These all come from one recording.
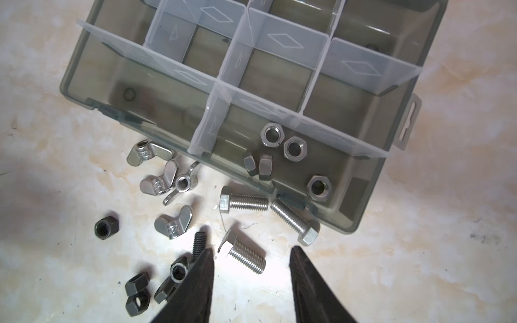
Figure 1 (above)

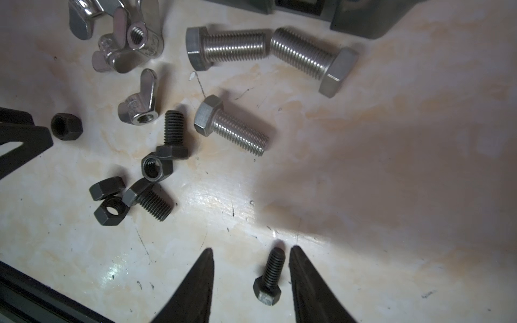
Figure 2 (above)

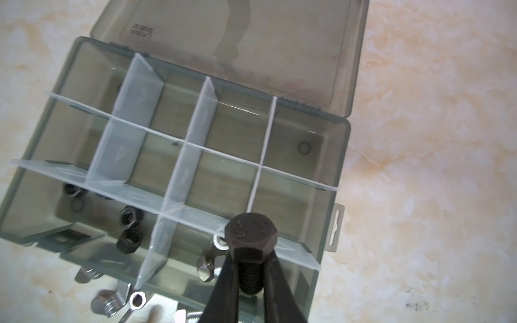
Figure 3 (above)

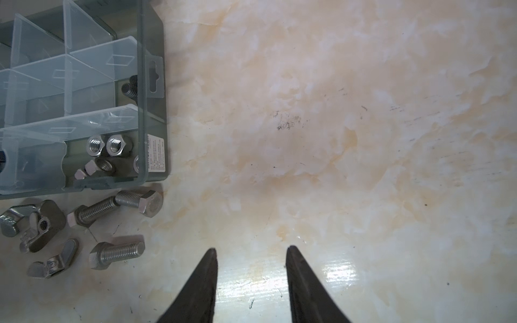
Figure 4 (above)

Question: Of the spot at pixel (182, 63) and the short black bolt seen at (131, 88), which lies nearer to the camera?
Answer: the short black bolt seen at (131, 88)

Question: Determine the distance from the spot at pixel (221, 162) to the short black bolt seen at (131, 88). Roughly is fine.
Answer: ~121 mm

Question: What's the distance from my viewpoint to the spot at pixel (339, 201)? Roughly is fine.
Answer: ~184 mm

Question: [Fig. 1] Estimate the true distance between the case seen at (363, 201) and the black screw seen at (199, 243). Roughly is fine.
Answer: ~164 mm

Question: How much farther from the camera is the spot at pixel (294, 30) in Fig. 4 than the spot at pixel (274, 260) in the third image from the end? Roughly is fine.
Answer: 82 mm

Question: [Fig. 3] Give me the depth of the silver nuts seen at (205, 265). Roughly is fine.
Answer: ~187 mm

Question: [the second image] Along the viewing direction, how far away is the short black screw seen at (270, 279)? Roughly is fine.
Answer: ~130 mm

